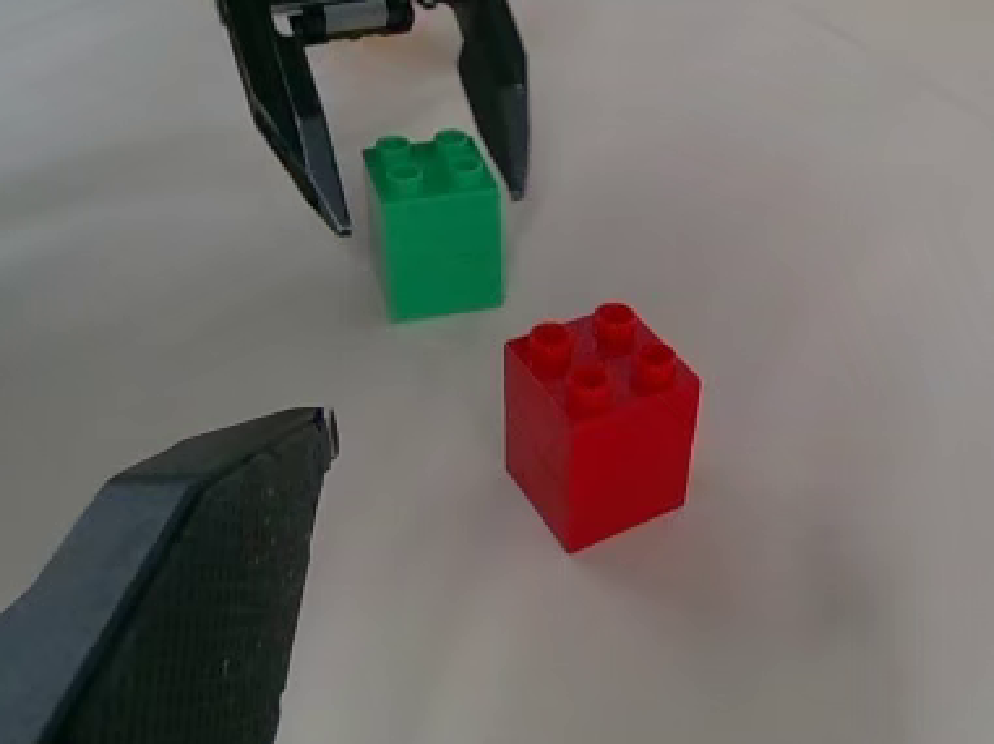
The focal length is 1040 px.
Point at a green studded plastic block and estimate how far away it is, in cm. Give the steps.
Pixel: (434, 197)
Edge pixels: (429, 140), (444, 315)
Span in pixels = sqrt((444 - 429)**2 + (315 - 140)**2) = 176 px
True span ~ 4.7 cm
Depth = focal length * true span / span in pixels = 1040 * 4.7 / 176 = 27.8 cm
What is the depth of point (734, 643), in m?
0.21
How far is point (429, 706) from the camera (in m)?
0.19
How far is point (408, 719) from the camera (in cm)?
19.1
